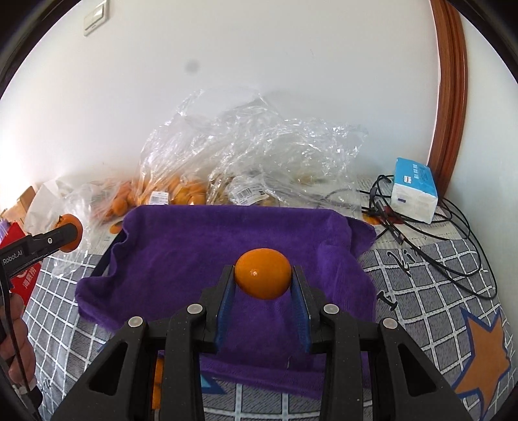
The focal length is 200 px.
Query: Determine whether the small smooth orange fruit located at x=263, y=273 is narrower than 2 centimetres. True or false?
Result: false
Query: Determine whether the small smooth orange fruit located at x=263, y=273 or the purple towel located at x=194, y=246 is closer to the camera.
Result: The small smooth orange fruit is the nearer one.
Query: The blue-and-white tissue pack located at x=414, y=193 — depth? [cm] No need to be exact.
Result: Its depth is about 26 centimetres.
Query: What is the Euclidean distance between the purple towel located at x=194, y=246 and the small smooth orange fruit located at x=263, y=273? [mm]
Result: approx 197 millimetres
